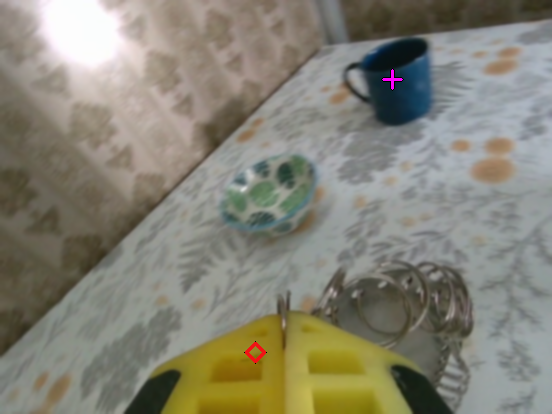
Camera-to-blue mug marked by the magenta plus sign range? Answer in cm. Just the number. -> 41.8
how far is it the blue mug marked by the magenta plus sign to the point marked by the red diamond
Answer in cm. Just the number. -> 42.3
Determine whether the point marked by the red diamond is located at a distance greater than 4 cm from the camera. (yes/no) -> Yes.
